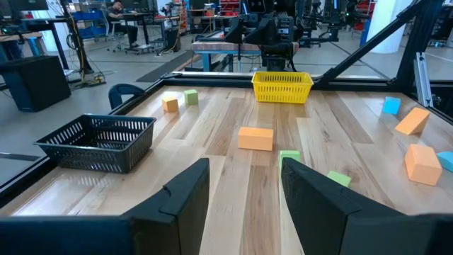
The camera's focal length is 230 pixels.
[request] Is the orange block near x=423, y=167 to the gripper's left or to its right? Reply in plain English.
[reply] My answer: right.
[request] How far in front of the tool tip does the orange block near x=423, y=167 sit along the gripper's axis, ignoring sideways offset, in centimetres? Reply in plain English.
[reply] 18.5 centimetres in the pointing direction.
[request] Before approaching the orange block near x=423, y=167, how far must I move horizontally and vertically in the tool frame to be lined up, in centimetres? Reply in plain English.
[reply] Shift 26.3 centimetres to the right and 10.3 centimetres down.
